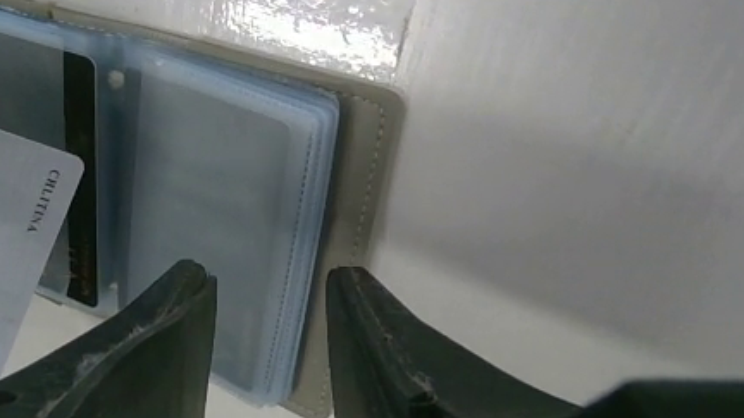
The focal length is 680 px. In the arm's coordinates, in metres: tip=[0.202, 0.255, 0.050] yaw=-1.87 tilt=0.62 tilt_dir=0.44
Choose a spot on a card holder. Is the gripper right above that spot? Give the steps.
Card holder: at (240, 162)
Where the gripper would land: (313, 228)
Error right in the picture ≈ -0.020 m
Error up in the picture ≈ 0.015 m
Picture right, in the arm's axes = (cos(yaw), sin(yaw)) = (cos(-1.87), sin(-1.87)) = (-0.295, -0.956)
Picture up, in the arm's axes = (-sin(yaw), cos(yaw)) = (0.956, -0.295)
Move = error right × picture right + error up × picture up = -0.020 × (-0.295, -0.956) + 0.015 × (0.956, -0.295) = (0.020, 0.015) m
New position = tip + move = (0.202, 0.255) + (0.020, 0.015) = (0.222, 0.270) m
Distance to move = √(0.020² + 0.015²) = 0.025 m
Lined up (within 0.02 m)? 0.025 ≥ 0.02, so no
